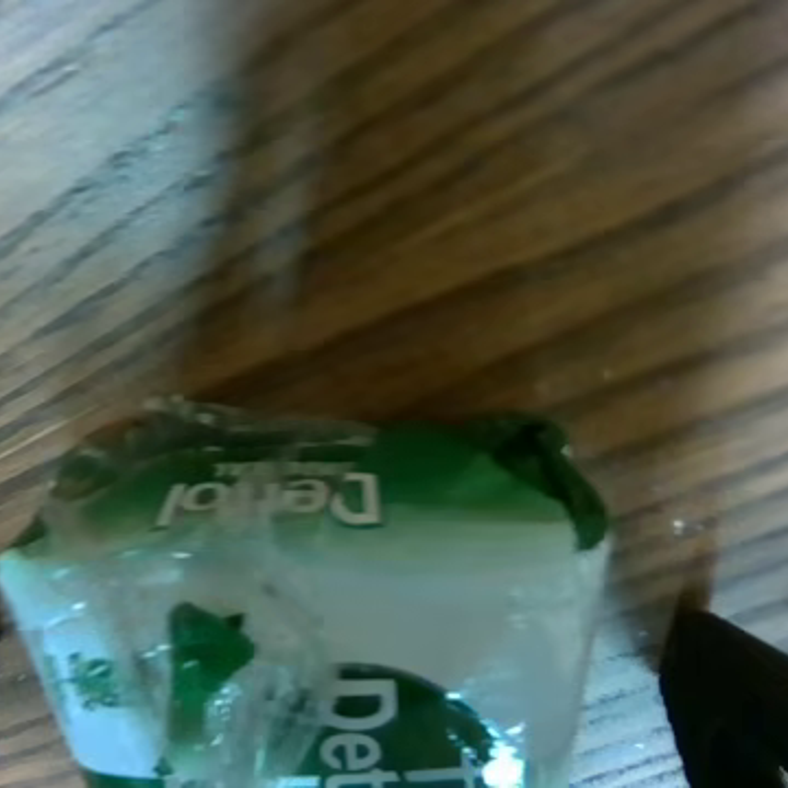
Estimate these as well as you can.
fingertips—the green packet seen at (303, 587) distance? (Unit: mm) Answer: 39
